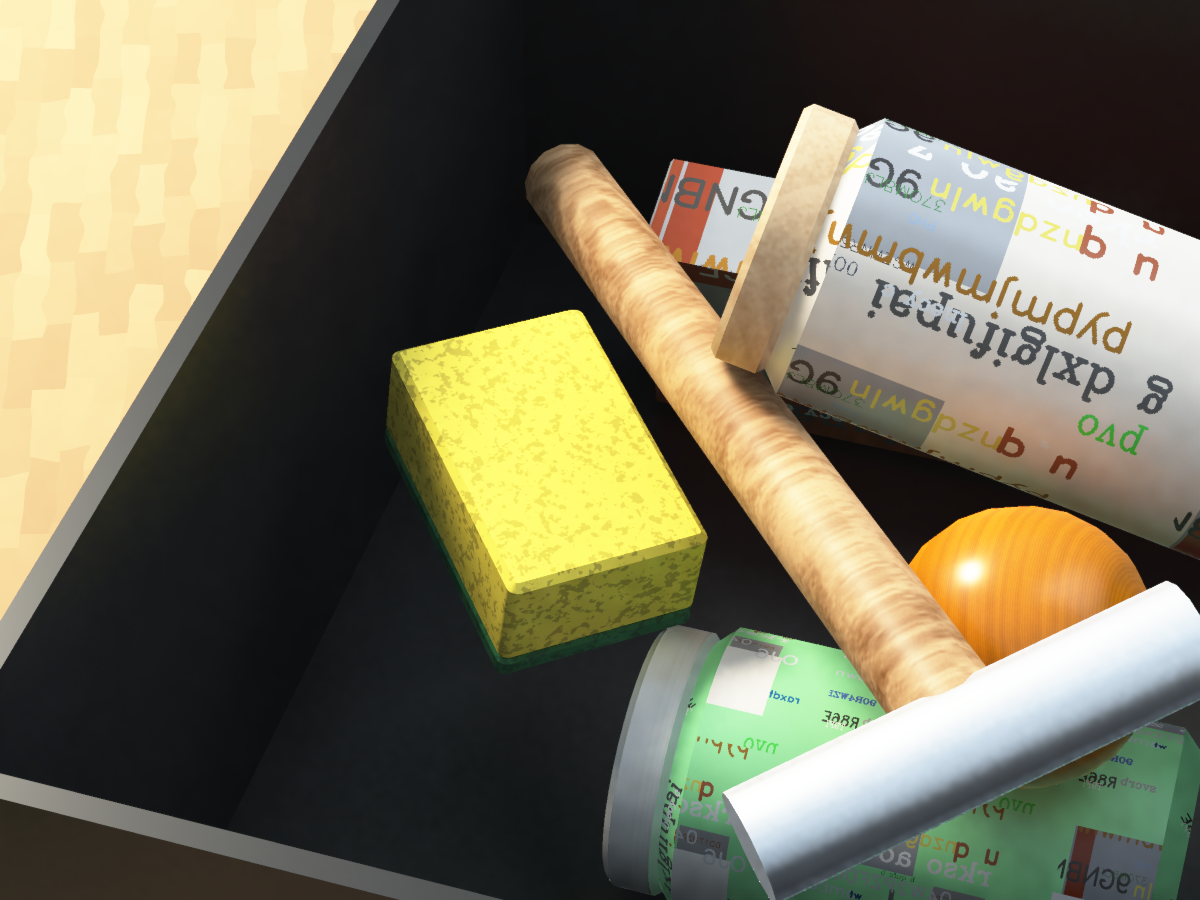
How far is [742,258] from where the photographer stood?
0.83m

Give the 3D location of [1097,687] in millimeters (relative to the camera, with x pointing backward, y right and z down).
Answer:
(-610, 108, 52)

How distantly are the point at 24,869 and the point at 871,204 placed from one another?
0.26 meters

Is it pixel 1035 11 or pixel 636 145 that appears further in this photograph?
pixel 636 145

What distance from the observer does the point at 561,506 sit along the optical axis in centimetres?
72.4

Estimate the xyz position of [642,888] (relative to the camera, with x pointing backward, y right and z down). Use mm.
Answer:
(-741, 11, 116)

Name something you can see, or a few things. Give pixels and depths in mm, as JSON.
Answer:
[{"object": "jar", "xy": [979, 321], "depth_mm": 683}, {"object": "hammer", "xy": [860, 591], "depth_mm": 651}]

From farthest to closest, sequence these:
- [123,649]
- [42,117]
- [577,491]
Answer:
1. [42,117]
2. [577,491]
3. [123,649]

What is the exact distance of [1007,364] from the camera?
0.69 metres

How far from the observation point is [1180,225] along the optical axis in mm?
890

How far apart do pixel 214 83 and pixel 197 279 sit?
0.356ft

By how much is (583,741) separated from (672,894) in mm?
89

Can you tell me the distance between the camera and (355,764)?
80.3 centimetres

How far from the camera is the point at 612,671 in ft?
2.72

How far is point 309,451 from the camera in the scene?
78.8cm

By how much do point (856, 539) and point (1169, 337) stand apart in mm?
93

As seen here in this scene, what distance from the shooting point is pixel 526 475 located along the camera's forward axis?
0.73m

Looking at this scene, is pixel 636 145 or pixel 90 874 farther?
pixel 636 145
